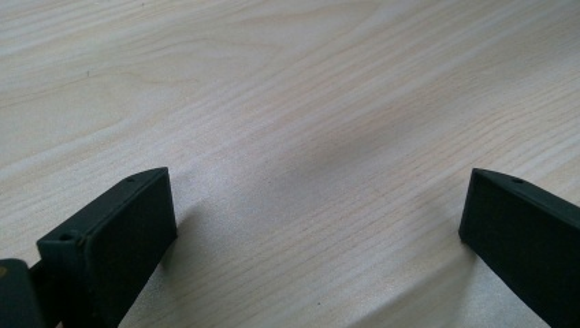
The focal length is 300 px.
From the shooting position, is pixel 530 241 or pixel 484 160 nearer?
pixel 530 241

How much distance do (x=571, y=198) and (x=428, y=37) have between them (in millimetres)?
85

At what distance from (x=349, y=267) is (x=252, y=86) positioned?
3.14 inches

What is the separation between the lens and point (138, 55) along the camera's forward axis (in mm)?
132

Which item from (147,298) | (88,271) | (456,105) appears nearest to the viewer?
(88,271)

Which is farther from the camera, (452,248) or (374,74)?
(374,74)

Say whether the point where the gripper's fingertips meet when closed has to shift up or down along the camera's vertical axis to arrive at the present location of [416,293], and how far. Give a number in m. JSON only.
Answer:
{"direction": "down", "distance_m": 0.032}

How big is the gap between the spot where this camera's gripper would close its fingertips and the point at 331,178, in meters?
0.009

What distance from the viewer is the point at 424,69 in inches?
5.06

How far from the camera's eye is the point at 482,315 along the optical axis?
3.43 inches

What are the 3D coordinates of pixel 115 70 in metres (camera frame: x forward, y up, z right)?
(0.129, 0.041, -0.076)

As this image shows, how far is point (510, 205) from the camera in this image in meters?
0.066

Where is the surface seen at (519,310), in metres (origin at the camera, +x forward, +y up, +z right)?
(0.088, -0.044, 0.068)

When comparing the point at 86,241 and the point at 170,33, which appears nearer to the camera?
the point at 86,241

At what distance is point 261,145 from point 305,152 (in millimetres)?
17

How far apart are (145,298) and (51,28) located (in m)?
0.136

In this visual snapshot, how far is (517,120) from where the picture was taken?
0.383ft

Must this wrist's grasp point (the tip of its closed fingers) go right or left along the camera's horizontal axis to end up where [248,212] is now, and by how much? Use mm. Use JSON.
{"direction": "left", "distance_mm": 24}

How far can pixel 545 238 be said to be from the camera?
2.29 inches

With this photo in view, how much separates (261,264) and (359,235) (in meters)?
0.033

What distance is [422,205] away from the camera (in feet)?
0.335

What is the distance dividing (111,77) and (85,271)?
0.328ft

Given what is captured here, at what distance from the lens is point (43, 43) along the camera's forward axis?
0.136 meters

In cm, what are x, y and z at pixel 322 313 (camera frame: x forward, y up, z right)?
(8.8, -4.4, 0.9)

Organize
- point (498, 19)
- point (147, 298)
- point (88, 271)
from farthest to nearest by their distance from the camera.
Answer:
point (498, 19), point (147, 298), point (88, 271)

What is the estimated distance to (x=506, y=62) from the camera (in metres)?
0.130

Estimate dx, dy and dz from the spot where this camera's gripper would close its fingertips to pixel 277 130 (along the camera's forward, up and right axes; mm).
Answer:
(2, 21, -15)
